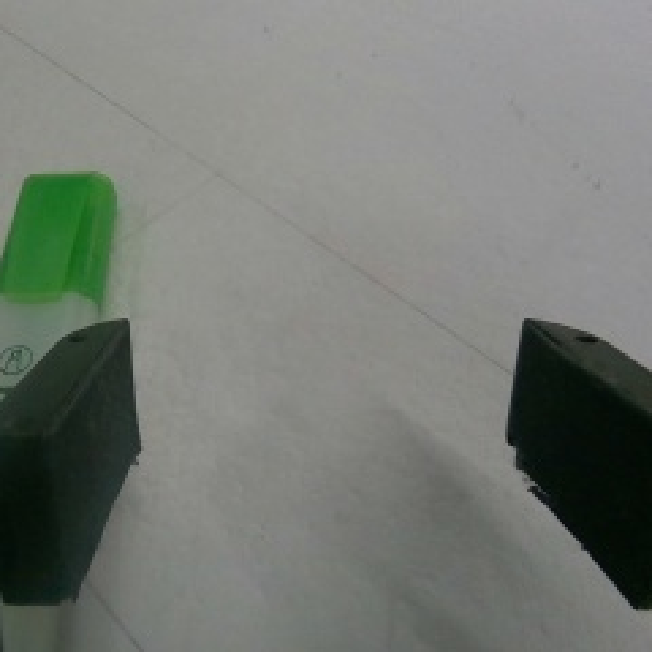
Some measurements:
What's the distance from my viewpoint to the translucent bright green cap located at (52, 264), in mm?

Close to 136 mm.

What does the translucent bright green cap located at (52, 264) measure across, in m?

I'd estimate 0.023 m.

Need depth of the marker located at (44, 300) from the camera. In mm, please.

It's about 131 mm away.

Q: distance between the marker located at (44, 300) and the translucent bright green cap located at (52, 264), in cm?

roughly 1.0 cm

